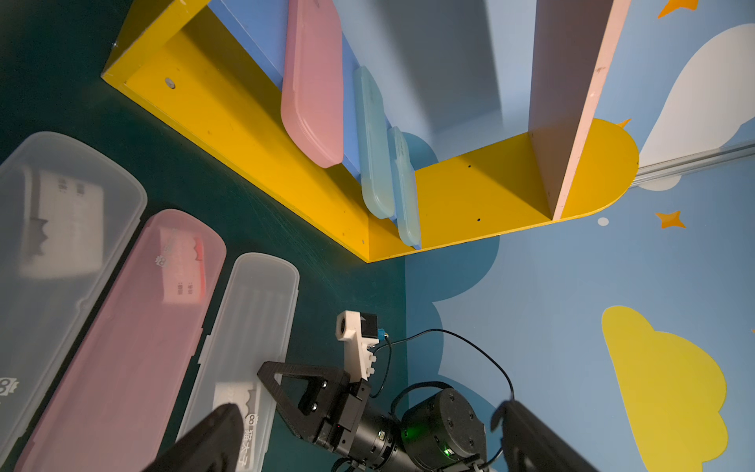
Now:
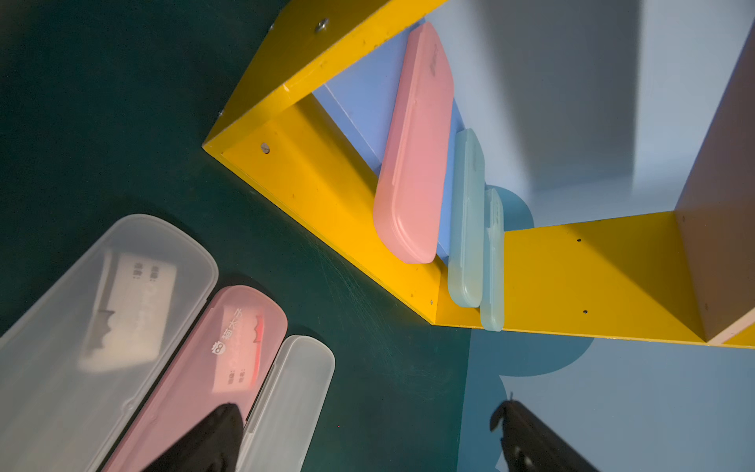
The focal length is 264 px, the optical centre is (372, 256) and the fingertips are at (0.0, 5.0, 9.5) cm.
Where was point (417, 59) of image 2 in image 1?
out of view
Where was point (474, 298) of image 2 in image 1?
[387, 208]
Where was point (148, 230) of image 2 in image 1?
[62, 149]
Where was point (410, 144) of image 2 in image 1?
[304, 59]
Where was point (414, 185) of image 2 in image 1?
[313, 94]
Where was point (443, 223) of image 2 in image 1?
[349, 142]
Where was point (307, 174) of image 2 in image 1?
[219, 112]
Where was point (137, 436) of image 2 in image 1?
[98, 331]
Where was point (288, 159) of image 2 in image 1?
[196, 96]
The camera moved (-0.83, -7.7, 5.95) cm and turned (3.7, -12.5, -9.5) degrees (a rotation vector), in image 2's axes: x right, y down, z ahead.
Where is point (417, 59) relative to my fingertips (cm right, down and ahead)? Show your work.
In image 1: out of view, so can't triangulate
Estimated depth ≈ 21.3 cm
Right of the camera ≈ 3.6 cm
Down from the camera ≈ -14.9 cm
From the fingertips = (right, down, depth) - fingertips = (3.6, -14.9, 21.3) - (0.0, 5.0, 9.5) = (3.6, -19.9, 11.8) cm
Would closing now pinch that exact spot? no
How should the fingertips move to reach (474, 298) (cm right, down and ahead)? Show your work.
In image 1: (387, 208)
Lens distortion: small, but non-square pixels can throw off triangulation
Estimated depth ≈ 30.8 cm
Right of the camera ≈ 11.9 cm
Down from the camera ≈ 4.6 cm
From the fingertips = (right, down, depth) - fingertips = (11.9, 4.6, 30.8) - (0.0, 5.0, 9.5) = (11.9, -0.4, 21.3) cm
Would closing now pinch that exact spot? no
